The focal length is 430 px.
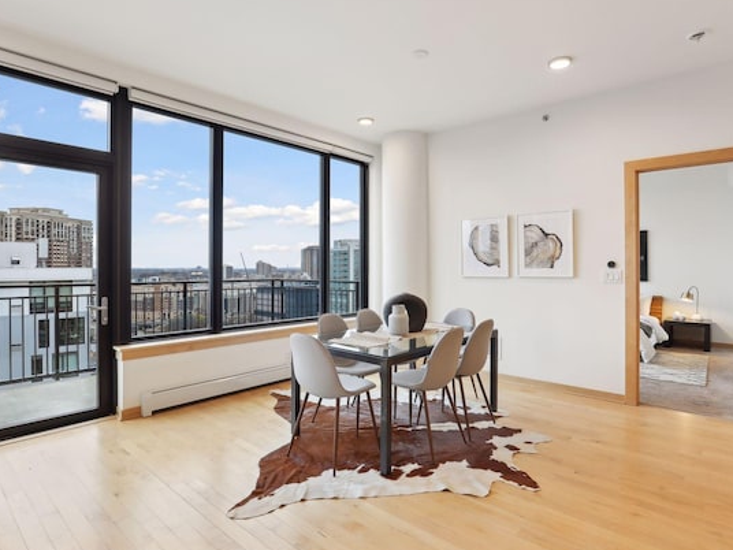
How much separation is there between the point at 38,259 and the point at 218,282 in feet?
4.74

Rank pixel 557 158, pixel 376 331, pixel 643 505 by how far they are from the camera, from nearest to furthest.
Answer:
pixel 643 505
pixel 376 331
pixel 557 158

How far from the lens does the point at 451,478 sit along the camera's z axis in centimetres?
252

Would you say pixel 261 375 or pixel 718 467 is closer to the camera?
pixel 718 467

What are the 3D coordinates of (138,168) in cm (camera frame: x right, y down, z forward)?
(-196, -91, 371)

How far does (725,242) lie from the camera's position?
21.1 feet

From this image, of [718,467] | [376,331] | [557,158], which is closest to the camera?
[718,467]

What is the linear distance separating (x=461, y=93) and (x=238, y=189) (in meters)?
2.41

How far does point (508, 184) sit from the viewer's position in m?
4.67

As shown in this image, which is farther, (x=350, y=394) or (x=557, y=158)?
(x=557, y=158)

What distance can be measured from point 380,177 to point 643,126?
297 cm

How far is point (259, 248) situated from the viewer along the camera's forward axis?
4791mm

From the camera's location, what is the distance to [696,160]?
3557mm

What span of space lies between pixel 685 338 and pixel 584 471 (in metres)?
5.17

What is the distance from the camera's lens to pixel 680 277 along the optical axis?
683 cm

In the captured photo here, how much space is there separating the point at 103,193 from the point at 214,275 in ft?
3.93

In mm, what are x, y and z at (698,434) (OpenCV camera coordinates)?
(2448, 1175, 3205)

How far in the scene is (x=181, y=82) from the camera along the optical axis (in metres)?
3.81

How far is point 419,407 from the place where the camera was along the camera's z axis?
378 cm

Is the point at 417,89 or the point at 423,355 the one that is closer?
the point at 423,355

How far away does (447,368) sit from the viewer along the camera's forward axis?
279 centimetres

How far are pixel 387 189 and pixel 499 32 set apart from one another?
8.32 ft

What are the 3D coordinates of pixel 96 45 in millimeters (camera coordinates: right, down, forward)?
(-1980, -1679, 3158)
